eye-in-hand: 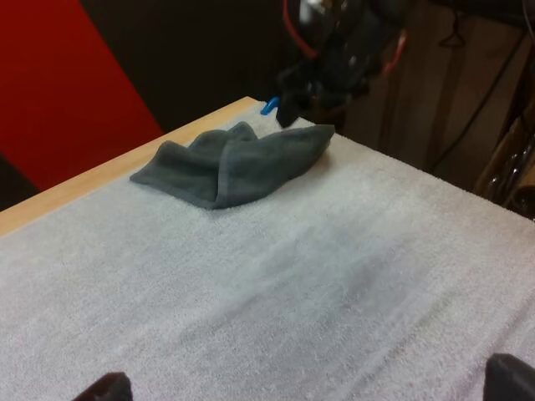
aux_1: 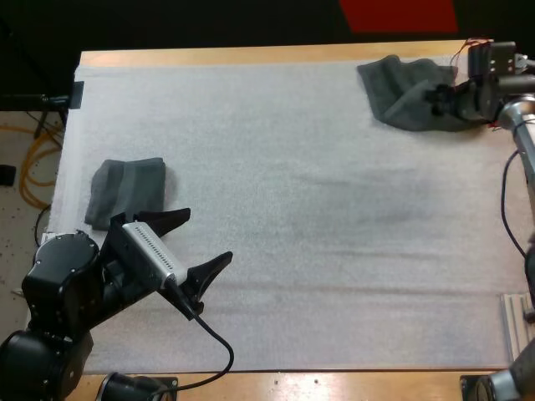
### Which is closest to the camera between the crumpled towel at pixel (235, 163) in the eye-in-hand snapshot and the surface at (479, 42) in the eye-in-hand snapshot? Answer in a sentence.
In the comparison between the crumpled towel at pixel (235, 163) in the eye-in-hand snapshot and the surface at (479, 42) in the eye-in-hand snapshot, the closer to the camera is the crumpled towel at pixel (235, 163) in the eye-in-hand snapshot.

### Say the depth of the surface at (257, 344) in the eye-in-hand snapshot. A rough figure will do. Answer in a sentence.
The photo places the surface at (257, 344) in the eye-in-hand snapshot at a depth of 0.46 m.

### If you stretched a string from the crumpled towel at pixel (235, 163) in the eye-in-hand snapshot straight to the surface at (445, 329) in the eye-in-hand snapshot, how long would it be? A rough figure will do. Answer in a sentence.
Measured in 3D, the distance from the crumpled towel at pixel (235, 163) in the eye-in-hand snapshot to the surface at (445, 329) in the eye-in-hand snapshot is 0.28 m.

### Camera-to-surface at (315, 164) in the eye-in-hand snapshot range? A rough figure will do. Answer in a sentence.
In camera coordinates, the surface at (315, 164) in the eye-in-hand snapshot has a depth of 0.64 m.

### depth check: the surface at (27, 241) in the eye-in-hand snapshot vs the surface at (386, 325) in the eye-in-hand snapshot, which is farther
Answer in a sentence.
Ranking the surface at (27, 241) in the eye-in-hand snapshot and the surface at (386, 325) in the eye-in-hand snapshot by depth, the farther comes out as the surface at (27, 241) in the eye-in-hand snapshot.

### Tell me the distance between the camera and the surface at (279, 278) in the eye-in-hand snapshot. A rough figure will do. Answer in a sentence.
The estimated depth of the surface at (279, 278) in the eye-in-hand snapshot from the camera is 0.51 m.

